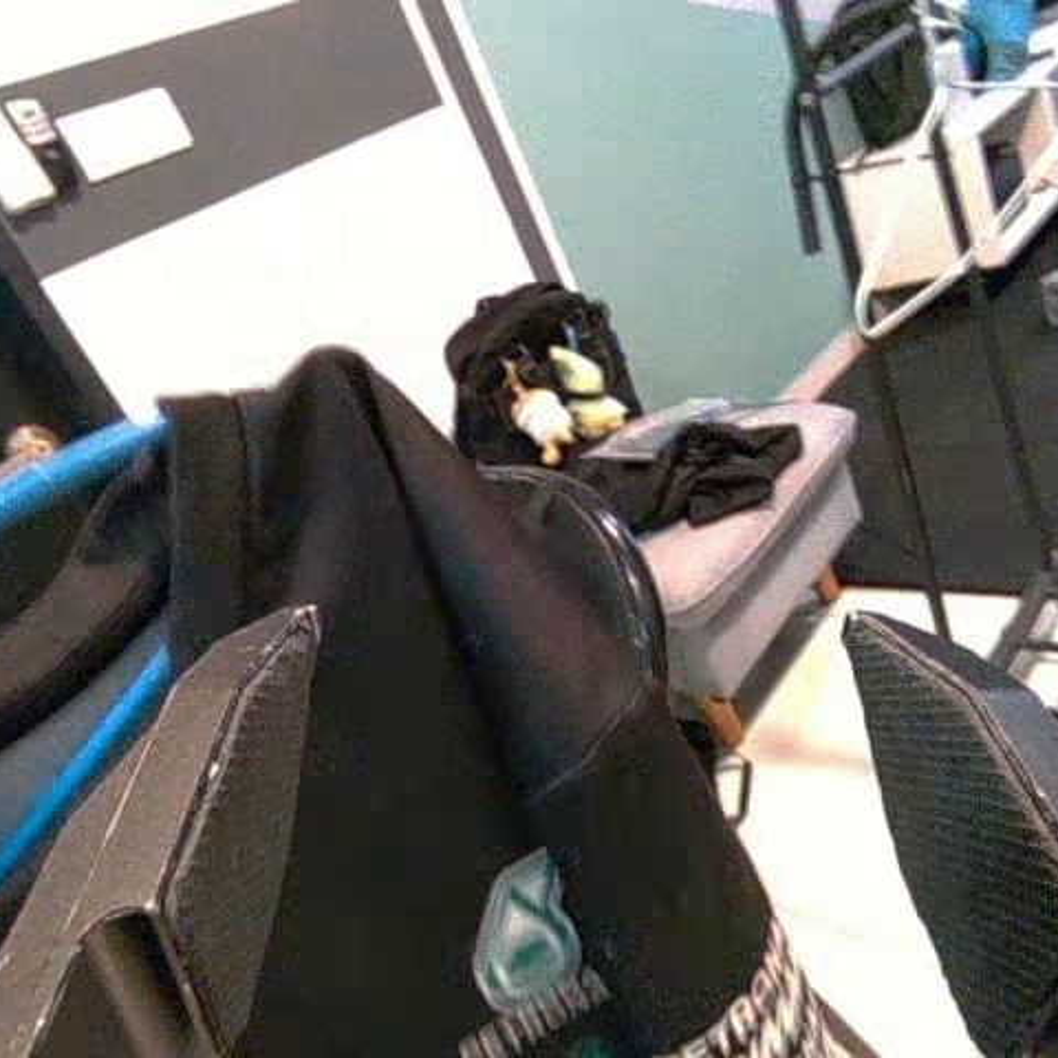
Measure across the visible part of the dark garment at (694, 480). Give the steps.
Physical span ≈ 12.3 cm
Endpoints: (678, 431), (707, 521)
Span in pixels = √((707 - 678)² + (521 - 431)²) = 95 px
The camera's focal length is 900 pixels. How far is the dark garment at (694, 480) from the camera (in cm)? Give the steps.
Distance = focal length · physical span / span in pixels = 900 · 12.3 / 95 = 116.5 cm
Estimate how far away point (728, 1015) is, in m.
0.30
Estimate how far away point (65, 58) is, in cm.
109.4
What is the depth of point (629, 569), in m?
0.57
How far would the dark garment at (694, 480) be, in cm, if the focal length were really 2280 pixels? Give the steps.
Distance = focal length · physical span / span in pixels = 2280 · 12.3 / 95 = 295.2 cm
